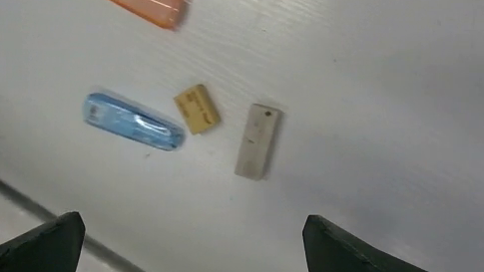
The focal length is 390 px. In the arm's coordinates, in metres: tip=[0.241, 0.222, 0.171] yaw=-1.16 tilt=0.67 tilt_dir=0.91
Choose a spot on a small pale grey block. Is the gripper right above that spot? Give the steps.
Small pale grey block: pixel (255, 148)
Going straight down, the gripper lands at: (275, 142)
Gap right in the image ≈ -0.012 m
Gap up in the image ≈ -0.005 m
Image right, in the arm's axes = (cos(yaw), sin(yaw)) = (cos(-1.16), sin(-1.16)) = (0.399, -0.917)
Image up, in the arm's axes = (-sin(yaw), cos(yaw)) = (0.917, 0.399)
Move = gap right · image right + gap up · image up = -0.012 · (0.399, -0.917) + (-0.005) · (0.917, 0.399) = (-0.009, 0.009) m
New position = tip + move = (0.241, 0.222) + (-0.009, 0.009) = (0.232, 0.231) m
Length of the move = √((-0.009)² + 0.009²) = 0.013 m
Lined up (within 0.02 m)? 0.013 < 0.02, so yes
